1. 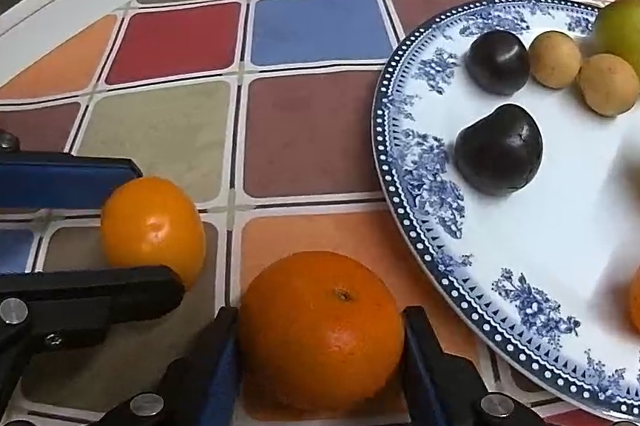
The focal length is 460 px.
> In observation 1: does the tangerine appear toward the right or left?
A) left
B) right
A
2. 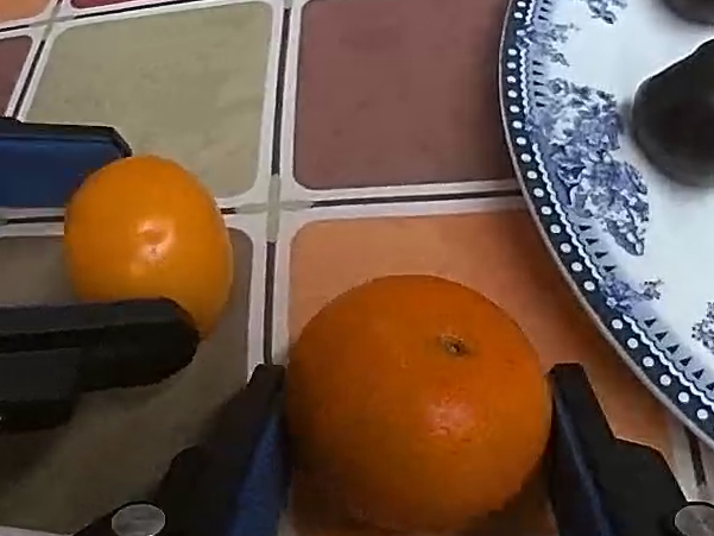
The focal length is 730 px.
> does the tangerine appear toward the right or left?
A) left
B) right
A
